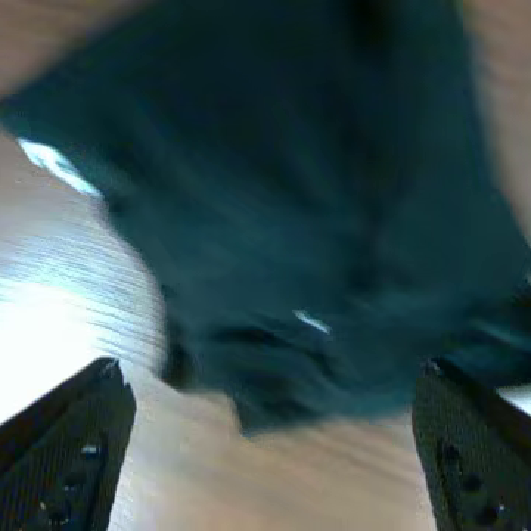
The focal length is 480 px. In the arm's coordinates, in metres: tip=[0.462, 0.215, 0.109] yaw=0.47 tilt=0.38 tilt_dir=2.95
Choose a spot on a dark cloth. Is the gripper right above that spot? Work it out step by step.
Dark cloth: pixel (263, 120)
Spot straight below the gripper: (348, 305)
Offset right in the image ≈ -0.032 m
Offset up in the image ≈ 0.070 m
Image right, in the arm's axes = (cos(yaw), sin(yaw)) = (cos(0.47), sin(0.47)) = (0.892, 0.453)
Image up, in the arm's axes = (-sin(yaw), cos(yaw)) = (-0.453, 0.892)
Move = offset right × image right + offset up × image up = -0.032 × (0.892, 0.453) + 0.070 × (-0.453, 0.892) = (-0.060, 0.048) m
Goal = tip + move = (0.462, 0.215) + (-0.060, 0.048) = (0.402, 0.263) m
Length of the move = √((-0.060)² + 0.048²) = 0.077 m
Lined up (within 0.02 m)? 0.077 ≥ 0.02, so no
